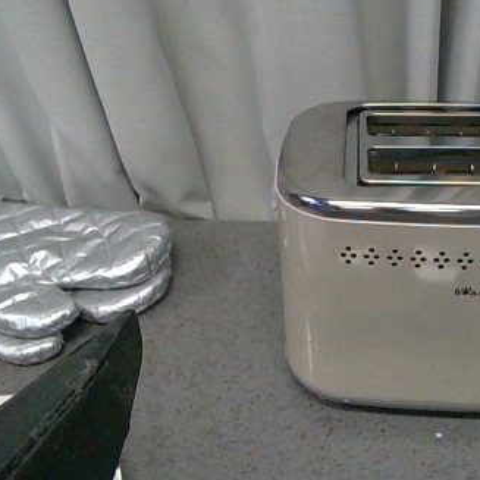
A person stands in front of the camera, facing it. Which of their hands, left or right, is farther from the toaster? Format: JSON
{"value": "right"}
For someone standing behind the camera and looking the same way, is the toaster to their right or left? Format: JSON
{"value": "right"}
